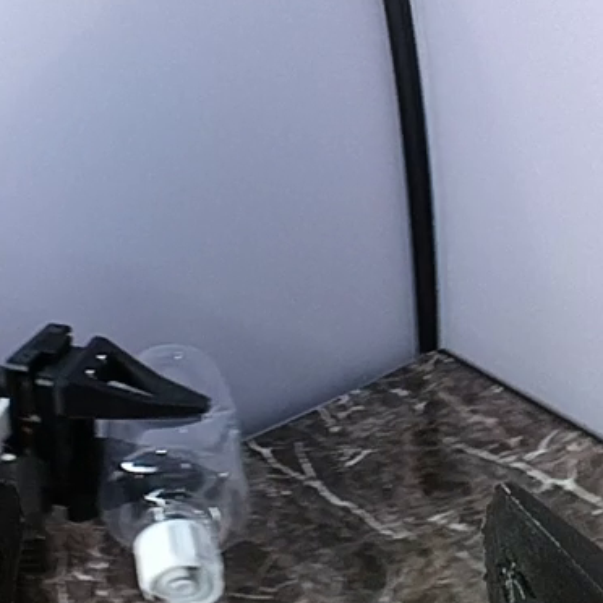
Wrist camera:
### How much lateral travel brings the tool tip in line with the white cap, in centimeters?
left: 2.9

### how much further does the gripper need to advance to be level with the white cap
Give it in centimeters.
5.9

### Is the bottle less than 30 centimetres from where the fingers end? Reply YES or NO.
YES

